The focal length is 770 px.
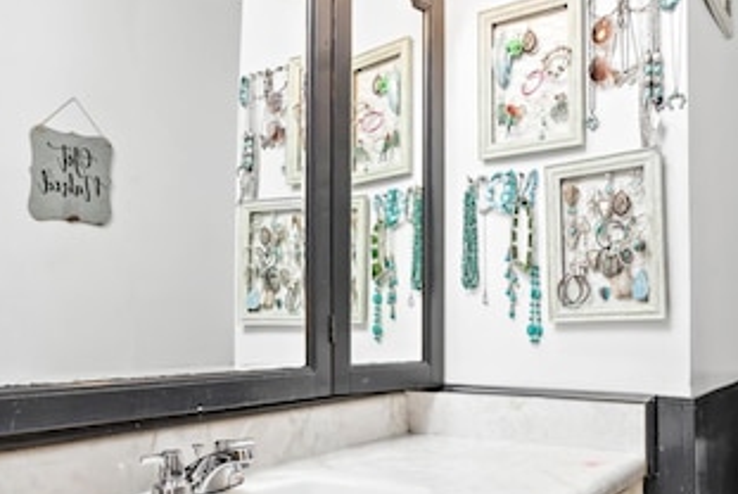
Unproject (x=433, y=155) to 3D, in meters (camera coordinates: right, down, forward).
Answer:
(0.15, -0.21, 1.86)

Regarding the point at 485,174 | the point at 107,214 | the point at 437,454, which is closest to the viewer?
the point at 107,214

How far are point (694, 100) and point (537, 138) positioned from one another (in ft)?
1.05

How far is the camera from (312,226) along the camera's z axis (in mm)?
1541

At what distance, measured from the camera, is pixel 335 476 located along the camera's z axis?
127 cm

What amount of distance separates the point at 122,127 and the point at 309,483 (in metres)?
0.64

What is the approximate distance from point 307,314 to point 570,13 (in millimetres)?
853

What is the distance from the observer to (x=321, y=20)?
1.60 metres

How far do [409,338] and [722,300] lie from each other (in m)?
0.73

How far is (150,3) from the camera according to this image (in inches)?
51.2

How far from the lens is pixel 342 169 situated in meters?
1.62

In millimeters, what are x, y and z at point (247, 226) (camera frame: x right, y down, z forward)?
(-225, -33, 1447)

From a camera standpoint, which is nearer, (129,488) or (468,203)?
(129,488)

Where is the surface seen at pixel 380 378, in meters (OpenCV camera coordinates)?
(0.03, 0.29, 1.66)

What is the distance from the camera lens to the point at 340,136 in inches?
63.7

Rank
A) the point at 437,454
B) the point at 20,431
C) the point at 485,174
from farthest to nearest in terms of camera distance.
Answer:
the point at 485,174 → the point at 437,454 → the point at 20,431

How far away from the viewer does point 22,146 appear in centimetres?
108

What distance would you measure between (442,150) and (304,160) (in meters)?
0.45

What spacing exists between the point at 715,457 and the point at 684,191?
1.89 ft

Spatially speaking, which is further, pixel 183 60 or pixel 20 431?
pixel 183 60

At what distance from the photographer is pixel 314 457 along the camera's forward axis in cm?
150

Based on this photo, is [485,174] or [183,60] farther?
[485,174]

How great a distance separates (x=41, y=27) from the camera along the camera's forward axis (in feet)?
3.68
